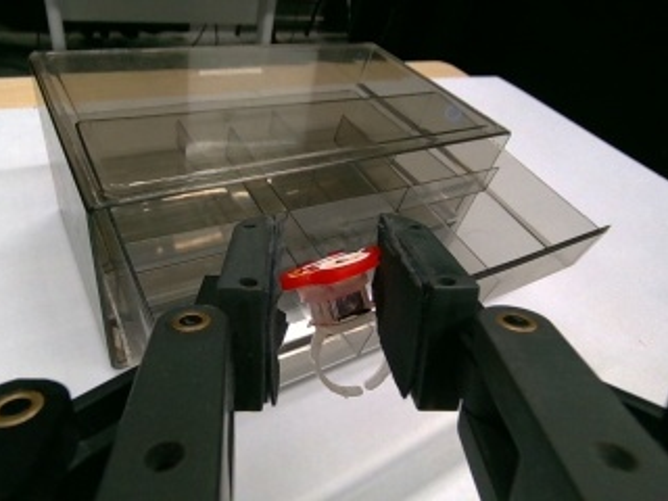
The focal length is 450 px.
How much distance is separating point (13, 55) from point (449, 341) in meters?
2.156

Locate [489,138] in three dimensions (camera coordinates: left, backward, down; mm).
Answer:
(-87, -264, -63)

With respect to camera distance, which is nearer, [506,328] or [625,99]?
[506,328]

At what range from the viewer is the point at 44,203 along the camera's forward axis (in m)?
0.281

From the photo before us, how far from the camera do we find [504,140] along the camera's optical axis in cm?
27.3

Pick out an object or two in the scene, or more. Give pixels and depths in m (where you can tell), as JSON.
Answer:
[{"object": "red-topped ring", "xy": [330, 284]}, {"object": "half-open drawer", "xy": [525, 222], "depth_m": 0.263}]

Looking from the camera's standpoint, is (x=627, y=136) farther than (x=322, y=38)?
No

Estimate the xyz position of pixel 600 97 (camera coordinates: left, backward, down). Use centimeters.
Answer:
(-54.7, -97.8, -31.7)

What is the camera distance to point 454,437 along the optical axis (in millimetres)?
237

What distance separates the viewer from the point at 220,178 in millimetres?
175

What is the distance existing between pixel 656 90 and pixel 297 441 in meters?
0.994

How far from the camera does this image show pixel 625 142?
947 millimetres

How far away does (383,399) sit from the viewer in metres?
0.243

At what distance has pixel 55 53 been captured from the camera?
0.709ft

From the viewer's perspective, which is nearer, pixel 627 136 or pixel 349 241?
pixel 349 241

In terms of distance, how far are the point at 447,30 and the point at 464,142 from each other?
48.89 inches

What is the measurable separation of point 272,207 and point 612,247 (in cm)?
33.7

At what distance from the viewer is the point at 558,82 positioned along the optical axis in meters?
1.052
